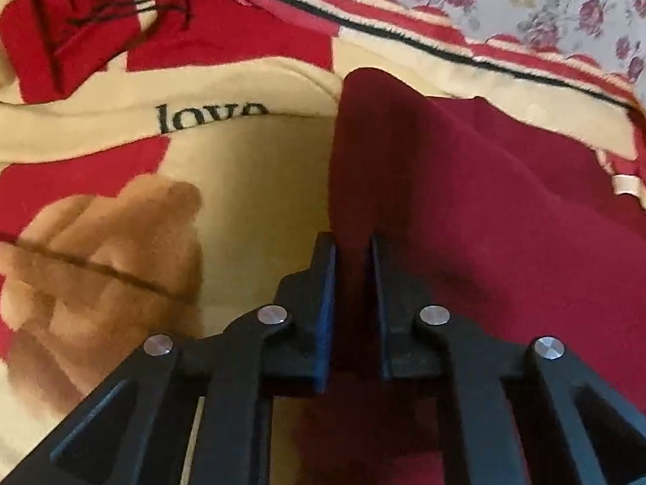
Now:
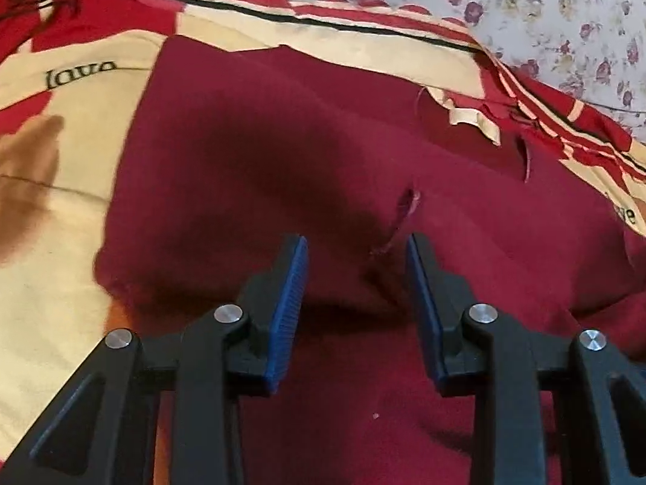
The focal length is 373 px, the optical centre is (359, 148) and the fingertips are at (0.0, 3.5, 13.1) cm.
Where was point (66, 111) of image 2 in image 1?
[198, 175]
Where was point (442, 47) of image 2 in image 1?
[603, 102]
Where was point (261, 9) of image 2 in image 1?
[432, 44]
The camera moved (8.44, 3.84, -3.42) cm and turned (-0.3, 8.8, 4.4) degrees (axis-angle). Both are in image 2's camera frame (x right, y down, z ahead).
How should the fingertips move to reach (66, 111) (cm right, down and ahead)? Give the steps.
In image 1: (198, 175)
Lens distortion: too large to triangulate
Depth by eye ~ 16.6 cm
Right of the camera ~ -17.0 cm
Down from the camera ~ -2.1 cm
From the fingertips = (right, down, depth) - fingertips = (-17.0, -2.1, 16.6) - (0.0, 3.5, 13.1) = (-17.0, -5.6, 3.5) cm
Between the fingers? no
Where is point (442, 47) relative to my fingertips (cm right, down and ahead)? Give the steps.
In image 1: (603, 102)
Lens distortion: too large to triangulate
Depth by eye ~ 32.5 cm
Right of the camera ~ 7.6 cm
Down from the camera ~ -9.2 cm
From the fingertips = (right, down, depth) - fingertips = (7.6, -9.2, 32.5) - (0.0, 3.5, 13.1) = (7.6, -12.7, 19.4) cm
Between the fingers? no
